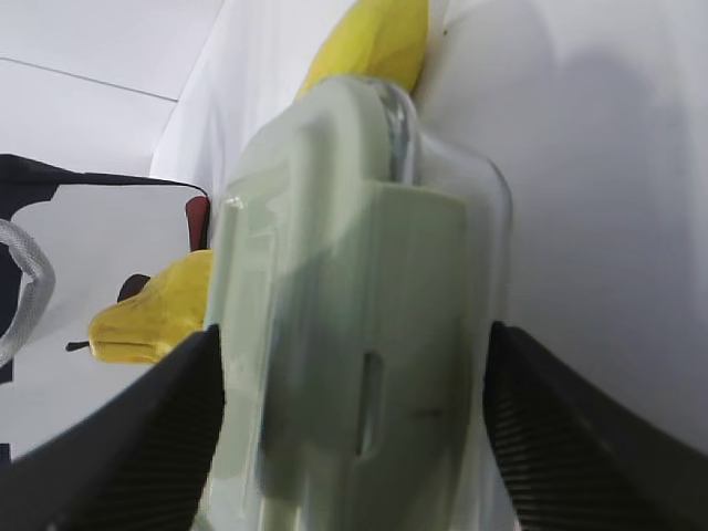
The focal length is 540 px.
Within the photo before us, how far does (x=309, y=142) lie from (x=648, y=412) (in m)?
0.09

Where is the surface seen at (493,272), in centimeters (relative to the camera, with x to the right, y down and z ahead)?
(3.7, 0.7, 14.5)

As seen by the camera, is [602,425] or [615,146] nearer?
[602,425]

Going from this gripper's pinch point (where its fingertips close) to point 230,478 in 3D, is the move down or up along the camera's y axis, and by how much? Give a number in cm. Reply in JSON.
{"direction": "down", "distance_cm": 3.4}

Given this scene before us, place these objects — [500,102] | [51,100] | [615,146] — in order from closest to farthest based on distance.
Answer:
[615,146], [500,102], [51,100]

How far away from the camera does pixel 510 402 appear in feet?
0.33

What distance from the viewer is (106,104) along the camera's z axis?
2.538ft

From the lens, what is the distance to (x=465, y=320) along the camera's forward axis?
0.376ft

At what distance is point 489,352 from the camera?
112mm

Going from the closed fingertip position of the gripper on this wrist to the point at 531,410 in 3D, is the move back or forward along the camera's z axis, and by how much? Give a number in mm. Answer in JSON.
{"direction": "back", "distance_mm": 30}

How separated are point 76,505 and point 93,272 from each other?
1.245 ft

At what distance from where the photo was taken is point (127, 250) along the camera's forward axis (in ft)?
1.38

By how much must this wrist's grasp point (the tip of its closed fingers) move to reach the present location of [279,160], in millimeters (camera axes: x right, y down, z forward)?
(-18, -46, 14)

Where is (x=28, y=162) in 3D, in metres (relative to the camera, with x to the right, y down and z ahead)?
(-0.265, -0.067, 0.441)

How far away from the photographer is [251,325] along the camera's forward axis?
0.457 feet

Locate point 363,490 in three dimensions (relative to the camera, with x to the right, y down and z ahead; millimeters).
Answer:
(1, 45, 100)

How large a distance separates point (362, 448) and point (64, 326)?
1.148ft

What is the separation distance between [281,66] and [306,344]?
28.0cm

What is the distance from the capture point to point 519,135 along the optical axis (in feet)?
0.50

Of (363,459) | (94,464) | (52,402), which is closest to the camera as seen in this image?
(94,464)

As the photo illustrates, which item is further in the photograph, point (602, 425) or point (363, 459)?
point (363, 459)

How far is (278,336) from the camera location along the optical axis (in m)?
0.12

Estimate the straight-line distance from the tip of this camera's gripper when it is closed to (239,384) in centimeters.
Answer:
3.7

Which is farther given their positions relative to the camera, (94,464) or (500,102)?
(500,102)

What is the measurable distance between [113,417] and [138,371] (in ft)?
1.14

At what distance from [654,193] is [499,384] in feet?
0.17

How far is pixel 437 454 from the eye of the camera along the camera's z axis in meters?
0.11
